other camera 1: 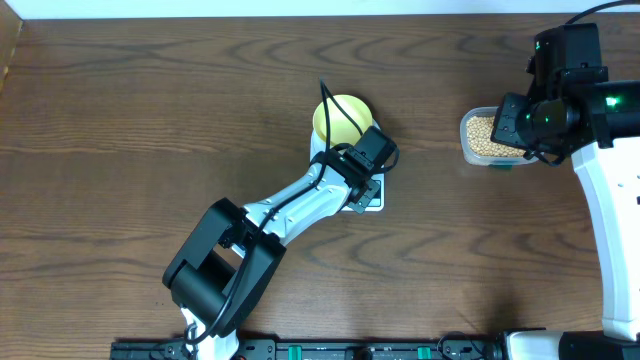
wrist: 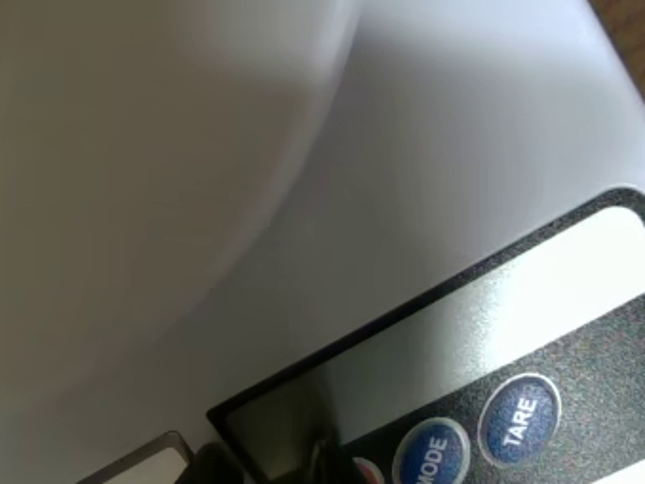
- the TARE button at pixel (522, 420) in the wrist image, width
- 1.4 centimeters
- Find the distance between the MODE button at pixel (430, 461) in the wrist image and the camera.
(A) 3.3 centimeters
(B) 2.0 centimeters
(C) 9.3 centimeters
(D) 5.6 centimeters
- (C) 9.3 centimeters
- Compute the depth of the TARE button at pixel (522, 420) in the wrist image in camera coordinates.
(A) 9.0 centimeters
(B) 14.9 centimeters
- (A) 9.0 centimeters
